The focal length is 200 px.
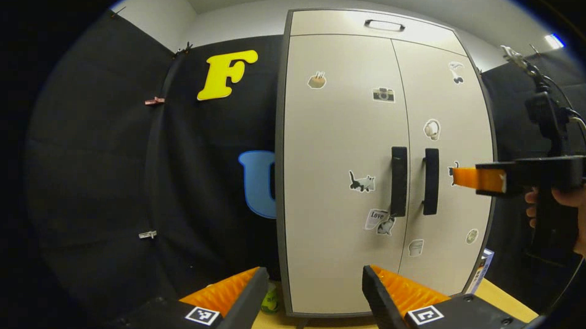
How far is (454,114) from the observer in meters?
0.331

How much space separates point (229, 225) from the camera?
803mm

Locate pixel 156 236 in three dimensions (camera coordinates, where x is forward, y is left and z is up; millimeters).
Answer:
(743, 689, -379)

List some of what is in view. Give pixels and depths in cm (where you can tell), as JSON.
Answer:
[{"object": "handle", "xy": [384, 25]}, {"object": "pale double-door shoe cabinet", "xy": [345, 137], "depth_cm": 37.2}, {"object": "small box", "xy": [480, 268]}]

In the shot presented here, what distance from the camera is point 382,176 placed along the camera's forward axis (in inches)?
14.13

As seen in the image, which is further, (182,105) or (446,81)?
(182,105)

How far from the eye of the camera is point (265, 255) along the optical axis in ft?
2.587

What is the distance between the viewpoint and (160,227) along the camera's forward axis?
76.6 cm

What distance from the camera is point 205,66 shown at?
0.830 m

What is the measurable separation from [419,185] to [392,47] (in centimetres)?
38.6

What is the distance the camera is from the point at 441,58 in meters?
0.337

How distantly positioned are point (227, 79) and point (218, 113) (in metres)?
0.199

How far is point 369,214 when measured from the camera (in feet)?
1.188

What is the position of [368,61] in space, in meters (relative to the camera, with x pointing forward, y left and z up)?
(0.369, -0.163, 0.272)

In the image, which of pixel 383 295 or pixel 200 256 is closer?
pixel 383 295

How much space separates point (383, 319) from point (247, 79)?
0.958 metres

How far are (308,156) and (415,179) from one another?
228 millimetres

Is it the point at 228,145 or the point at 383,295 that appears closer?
the point at 383,295
